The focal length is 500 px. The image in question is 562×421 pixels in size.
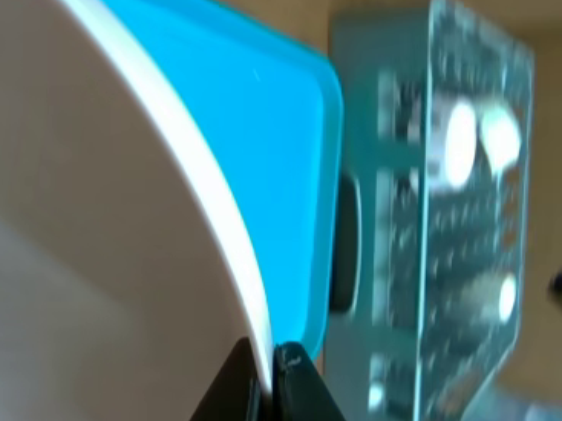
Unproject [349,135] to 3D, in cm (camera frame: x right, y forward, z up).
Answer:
(7.0, 50.6, 7.7)

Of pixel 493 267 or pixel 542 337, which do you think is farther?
pixel 542 337

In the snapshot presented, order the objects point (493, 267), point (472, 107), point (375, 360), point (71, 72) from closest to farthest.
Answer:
point (71, 72) → point (375, 360) → point (472, 107) → point (493, 267)

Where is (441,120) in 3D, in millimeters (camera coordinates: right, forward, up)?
(173, 538, 98)

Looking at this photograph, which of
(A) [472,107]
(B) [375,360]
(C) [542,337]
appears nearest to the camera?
(B) [375,360]

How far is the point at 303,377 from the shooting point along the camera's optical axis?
77 mm

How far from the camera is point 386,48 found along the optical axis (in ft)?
1.554

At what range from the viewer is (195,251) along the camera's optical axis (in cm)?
8.1

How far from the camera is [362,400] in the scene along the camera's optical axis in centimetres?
53.5

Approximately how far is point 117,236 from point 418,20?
441 millimetres

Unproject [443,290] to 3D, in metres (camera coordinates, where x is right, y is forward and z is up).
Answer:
(0.198, 0.619, -0.097)

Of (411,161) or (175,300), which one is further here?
(411,161)

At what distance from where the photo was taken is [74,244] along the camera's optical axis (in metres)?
0.083

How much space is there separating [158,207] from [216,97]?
30.8 cm

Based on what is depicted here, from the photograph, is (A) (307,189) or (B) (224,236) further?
(A) (307,189)

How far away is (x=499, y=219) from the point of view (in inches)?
30.90

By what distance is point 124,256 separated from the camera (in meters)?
0.083

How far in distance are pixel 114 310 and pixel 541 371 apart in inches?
43.95

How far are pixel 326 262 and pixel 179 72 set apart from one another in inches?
9.87

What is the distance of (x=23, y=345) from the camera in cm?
9.1

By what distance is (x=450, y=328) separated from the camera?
63.8 cm

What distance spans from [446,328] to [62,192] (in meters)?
0.620

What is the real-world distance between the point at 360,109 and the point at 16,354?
17.48 inches
